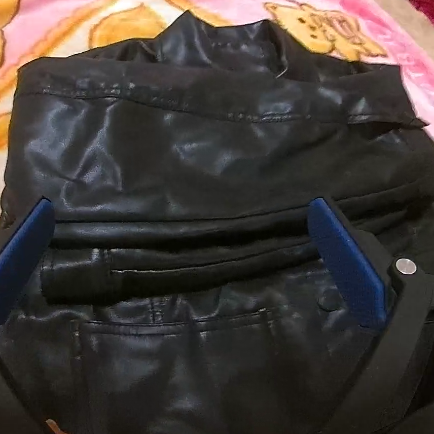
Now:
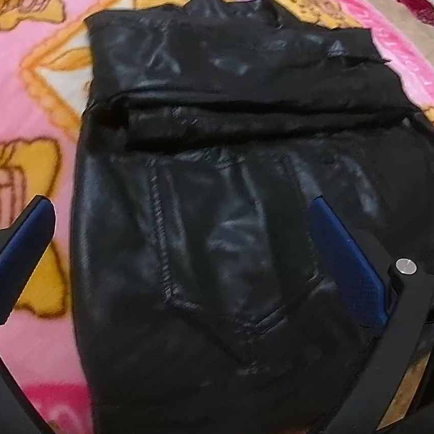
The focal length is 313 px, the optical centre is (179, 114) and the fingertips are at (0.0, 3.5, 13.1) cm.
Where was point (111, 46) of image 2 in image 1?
[31, 133]
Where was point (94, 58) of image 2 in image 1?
[11, 146]
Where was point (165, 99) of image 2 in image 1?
[92, 237]
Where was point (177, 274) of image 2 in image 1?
out of view
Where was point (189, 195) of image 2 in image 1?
[123, 378]
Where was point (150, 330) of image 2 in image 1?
out of view
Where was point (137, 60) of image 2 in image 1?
[62, 161]
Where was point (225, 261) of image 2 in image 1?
out of view
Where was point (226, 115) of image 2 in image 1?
[187, 255]
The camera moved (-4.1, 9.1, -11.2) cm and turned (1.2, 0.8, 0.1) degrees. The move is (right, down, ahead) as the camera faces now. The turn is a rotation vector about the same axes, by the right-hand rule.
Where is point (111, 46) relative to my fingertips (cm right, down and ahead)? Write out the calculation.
Same point in image 1: (31, 133)
Lens distortion: large, but it has little effect on this depth
Without the rotation = (31, 133) rotated by (-1.2, -0.8, -0.1) degrees = (25, 140)
Disparity in y = 140 − 46 = 94 px
Pixels from centre = 140 − 114 = 26 px
Depth = (focal length × move down − pixels from centre × move ahead) / disparity = (313 × 9.1 − 26 × (-11.2)) / 94 = (2848.3 − (-291.2)) / 94 = 3139.5 / 94 = 33.4 cm
Right of the camera ≈ -7.5 cm
Down from the camera ≈ -7.5 cm
Offset = (right, down, depth) − fingertips = (-7.5, -7.5, 33.4) − (0.0, 3.5, 13.1) = (-7.5, -11.0, 20.3) cm
Between the fingers? no
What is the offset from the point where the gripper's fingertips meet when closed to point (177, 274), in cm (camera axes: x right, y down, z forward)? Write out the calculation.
Same point in image 1: out of view, so can't triangulate
Depth by eye ≈ 19.2 cm
Right of the camera ≈ -0.1 cm
Down from the camera ≈ 10.8 cm
Offset = (right, down, depth) − fingertips = (-0.1, 10.8, 19.2) − (0.0, 3.5, 13.1) = (-0.1, 7.3, 6.1) cm
Between the fingers? no
